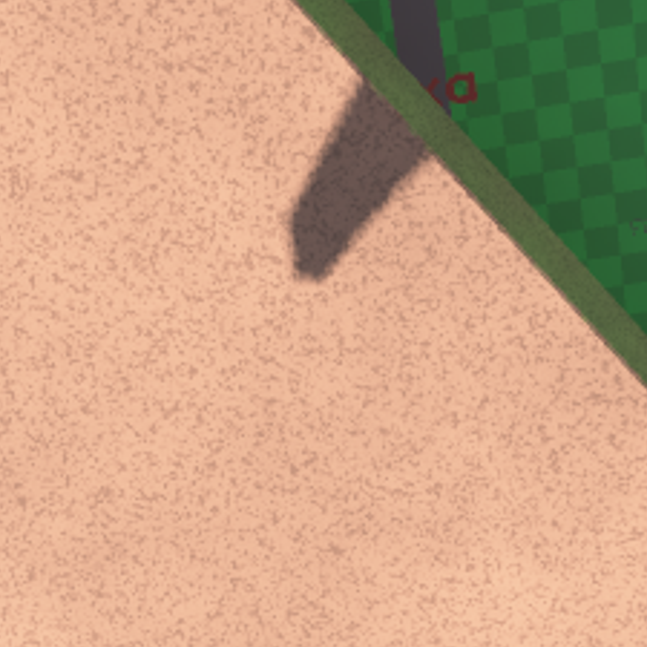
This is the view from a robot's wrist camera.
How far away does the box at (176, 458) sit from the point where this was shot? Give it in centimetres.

24.2 centimetres

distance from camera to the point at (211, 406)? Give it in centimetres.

23.7 centimetres

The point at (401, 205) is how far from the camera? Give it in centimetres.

21.8 centimetres

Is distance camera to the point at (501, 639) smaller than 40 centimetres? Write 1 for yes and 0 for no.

1

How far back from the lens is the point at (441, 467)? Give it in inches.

9.6 inches

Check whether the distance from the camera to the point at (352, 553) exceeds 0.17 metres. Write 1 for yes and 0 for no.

1

